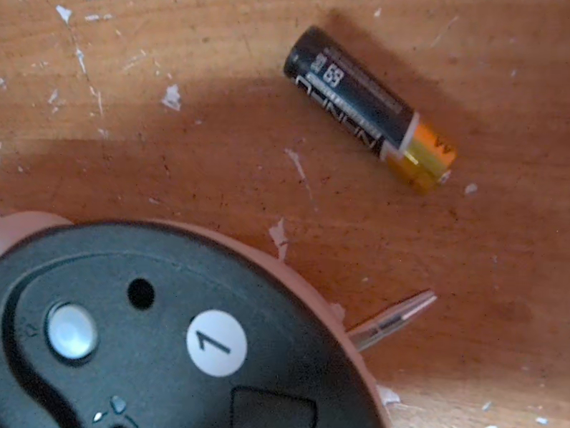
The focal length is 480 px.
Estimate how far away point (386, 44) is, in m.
0.129
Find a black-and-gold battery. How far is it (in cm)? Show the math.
Position in the image: (326, 71)
Endpoints: (296, 44), (446, 178)
Apparent span = √((446 − 296)² + (178 − 44)²) = 201 px
Physical span ≈ 4.9 cm
Distance = focal length × physical span ÷ apparent span = 480 × 4.9 ÷ 201 = 11.7 cm
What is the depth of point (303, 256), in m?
0.144
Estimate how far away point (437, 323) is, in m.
0.135
